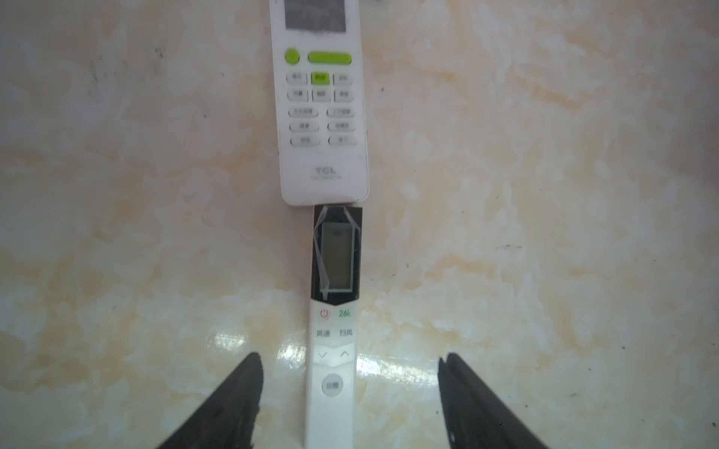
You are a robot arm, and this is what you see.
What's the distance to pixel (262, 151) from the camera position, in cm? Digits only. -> 16.2
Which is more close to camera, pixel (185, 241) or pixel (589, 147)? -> pixel (185, 241)
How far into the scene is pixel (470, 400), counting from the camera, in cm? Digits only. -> 7.1
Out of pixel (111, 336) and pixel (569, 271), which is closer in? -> pixel (111, 336)
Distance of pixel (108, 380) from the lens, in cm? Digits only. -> 14.6
